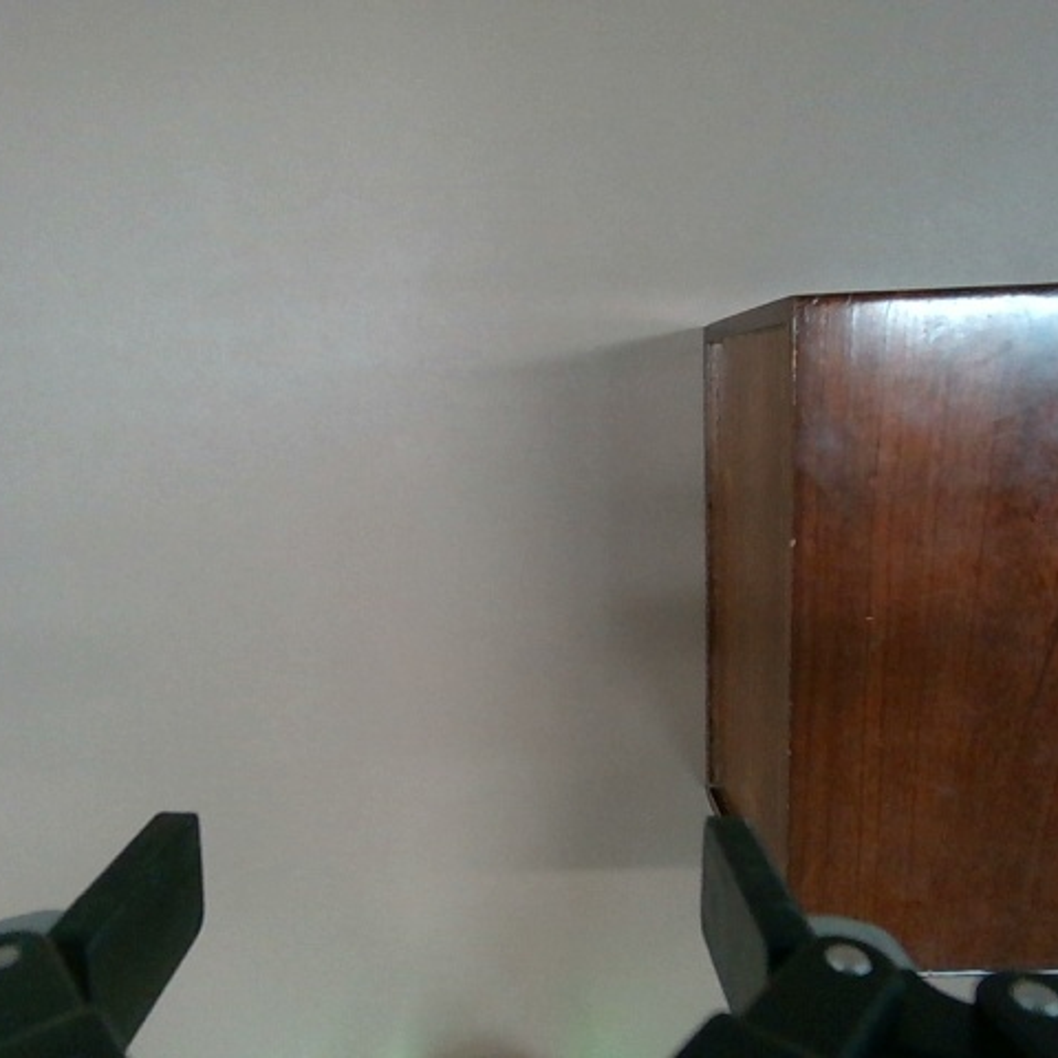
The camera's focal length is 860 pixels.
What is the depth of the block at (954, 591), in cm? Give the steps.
Physical span ≈ 33.5 cm
Edges: (954, 292), (954, 966)
Apparent span = 966 - 292 = 674 px
Distance from the camera = focal length × physical span / apparent span = 860 × 33.5 / 674 = 42.7 cm
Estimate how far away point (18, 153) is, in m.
0.588
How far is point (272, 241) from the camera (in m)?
0.592
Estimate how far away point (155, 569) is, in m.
0.634
